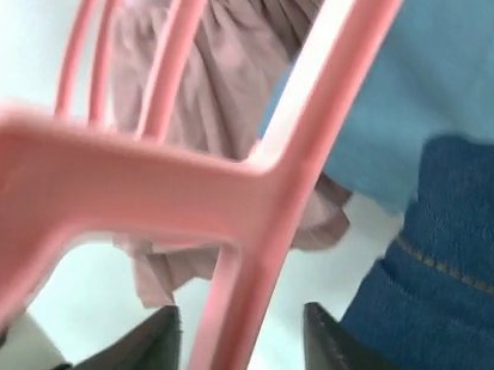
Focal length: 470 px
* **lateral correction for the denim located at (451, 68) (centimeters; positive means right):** 13.3
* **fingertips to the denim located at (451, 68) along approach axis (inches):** 8.2
